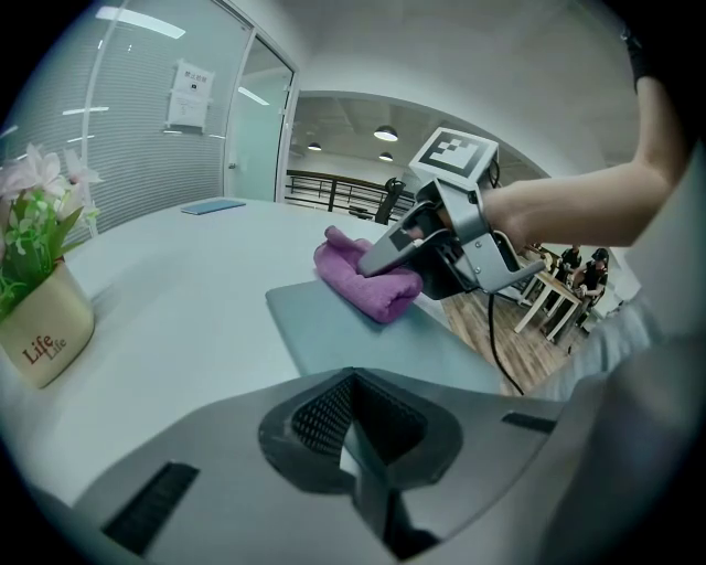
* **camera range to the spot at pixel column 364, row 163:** 4.09 metres.
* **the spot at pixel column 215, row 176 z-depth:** 1.11 metres.
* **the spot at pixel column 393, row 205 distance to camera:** 1.69 metres.
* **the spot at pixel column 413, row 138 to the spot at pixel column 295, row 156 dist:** 3.20 metres.
